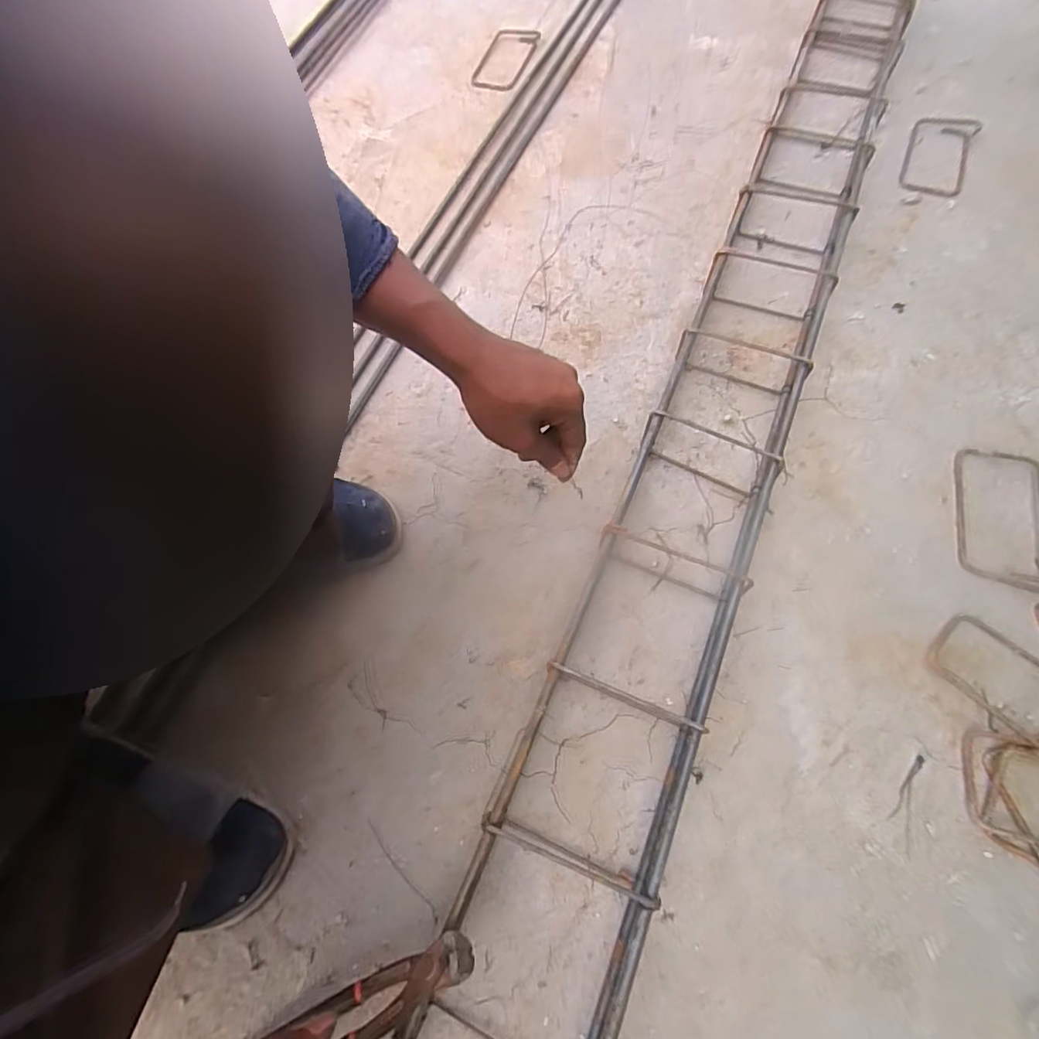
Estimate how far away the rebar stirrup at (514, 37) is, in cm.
95.0
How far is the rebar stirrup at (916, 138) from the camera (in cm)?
78.8
